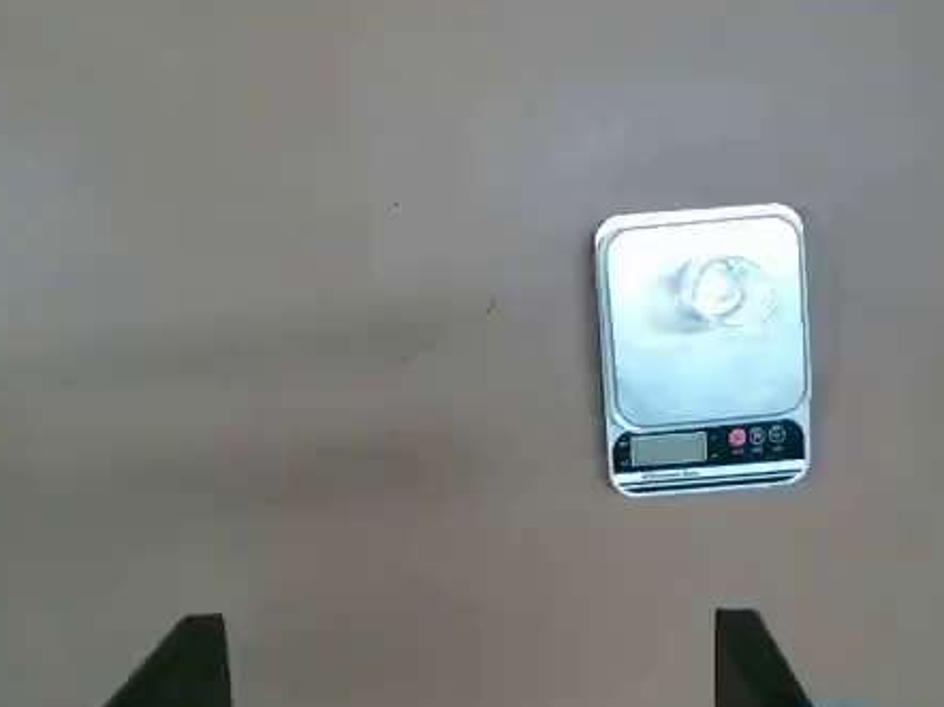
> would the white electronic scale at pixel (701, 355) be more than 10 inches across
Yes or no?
no
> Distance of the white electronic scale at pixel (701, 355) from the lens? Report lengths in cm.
57.8 centimetres
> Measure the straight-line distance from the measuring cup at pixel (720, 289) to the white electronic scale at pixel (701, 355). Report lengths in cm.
4.8 centimetres
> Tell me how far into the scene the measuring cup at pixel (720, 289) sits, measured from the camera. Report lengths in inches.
22.4 inches
